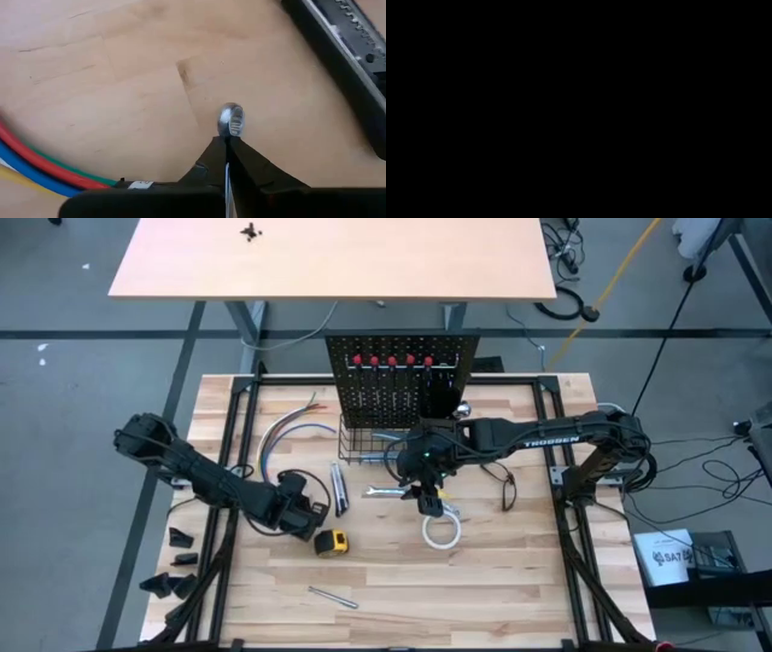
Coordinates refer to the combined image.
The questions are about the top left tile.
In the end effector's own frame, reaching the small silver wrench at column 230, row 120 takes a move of 0.3 centimeters right, 1.1 centimeters up and 1.0 centimeters forward.
